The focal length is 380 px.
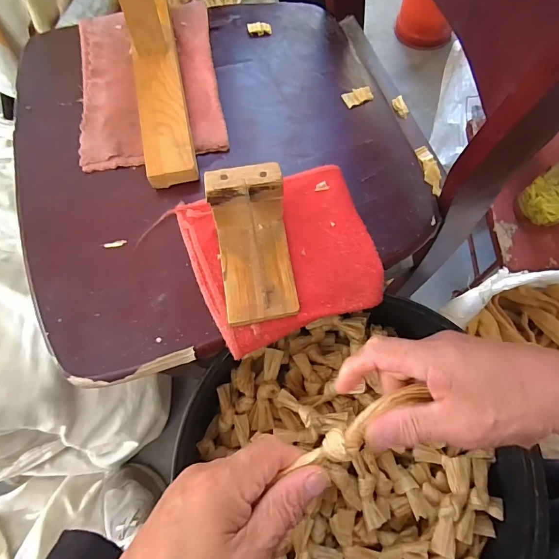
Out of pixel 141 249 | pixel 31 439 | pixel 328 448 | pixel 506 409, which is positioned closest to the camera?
pixel 506 409

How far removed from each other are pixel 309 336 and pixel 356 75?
0.318 metres

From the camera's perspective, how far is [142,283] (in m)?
0.358

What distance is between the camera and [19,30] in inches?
22.46

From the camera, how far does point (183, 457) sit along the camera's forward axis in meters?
0.358

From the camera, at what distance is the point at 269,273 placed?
1.102ft

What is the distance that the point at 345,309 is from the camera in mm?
348

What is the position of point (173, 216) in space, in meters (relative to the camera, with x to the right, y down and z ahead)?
(-0.101, -0.064, 0.379)

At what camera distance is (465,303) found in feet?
1.548

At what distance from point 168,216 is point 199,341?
0.127m

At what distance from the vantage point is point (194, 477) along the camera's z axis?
8.63 inches

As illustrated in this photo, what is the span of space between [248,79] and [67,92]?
204 millimetres

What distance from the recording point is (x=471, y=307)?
1.532ft

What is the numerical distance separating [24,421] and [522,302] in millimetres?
763

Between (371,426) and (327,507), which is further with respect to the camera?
(327,507)

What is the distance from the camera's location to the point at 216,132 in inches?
16.04

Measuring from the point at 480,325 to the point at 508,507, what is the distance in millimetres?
247

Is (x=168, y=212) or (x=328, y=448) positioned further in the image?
(x=168, y=212)

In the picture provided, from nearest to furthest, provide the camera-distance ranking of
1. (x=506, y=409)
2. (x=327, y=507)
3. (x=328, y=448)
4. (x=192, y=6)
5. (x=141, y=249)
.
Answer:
(x=506, y=409) → (x=328, y=448) → (x=141, y=249) → (x=327, y=507) → (x=192, y=6)

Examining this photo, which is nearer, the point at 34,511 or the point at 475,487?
the point at 475,487

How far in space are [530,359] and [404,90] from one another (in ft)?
3.113

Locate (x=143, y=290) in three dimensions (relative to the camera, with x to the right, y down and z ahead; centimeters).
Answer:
(-12.0, 0.8, 35.6)

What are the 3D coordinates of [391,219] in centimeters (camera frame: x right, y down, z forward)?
(11.4, -6.1, 37.1)
